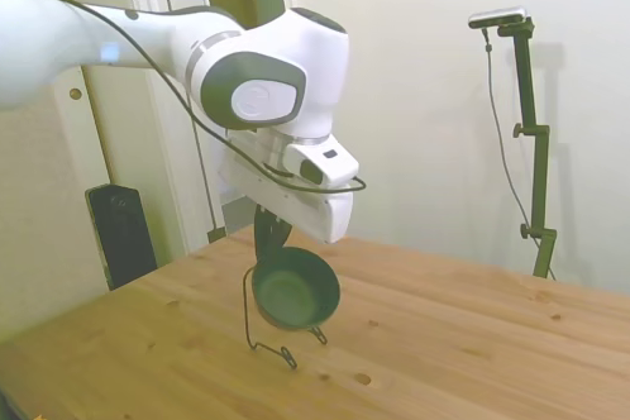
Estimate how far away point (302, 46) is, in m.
0.51
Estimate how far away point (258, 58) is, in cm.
48.4
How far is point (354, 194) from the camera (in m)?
0.60
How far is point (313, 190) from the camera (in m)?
0.58
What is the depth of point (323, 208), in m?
0.59
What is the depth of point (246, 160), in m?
0.65
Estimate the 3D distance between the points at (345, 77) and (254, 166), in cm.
17.3
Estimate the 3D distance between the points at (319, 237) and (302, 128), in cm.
13.6
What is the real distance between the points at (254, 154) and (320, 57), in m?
0.17
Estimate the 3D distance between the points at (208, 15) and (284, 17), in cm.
8.9
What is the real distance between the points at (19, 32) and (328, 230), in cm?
36.0
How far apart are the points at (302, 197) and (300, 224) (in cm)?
3.5
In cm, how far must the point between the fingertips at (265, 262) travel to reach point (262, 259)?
1.7
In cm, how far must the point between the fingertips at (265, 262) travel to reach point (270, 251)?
3.7
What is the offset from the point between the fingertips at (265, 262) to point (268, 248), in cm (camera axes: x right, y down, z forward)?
0.9, -2.4, -2.8
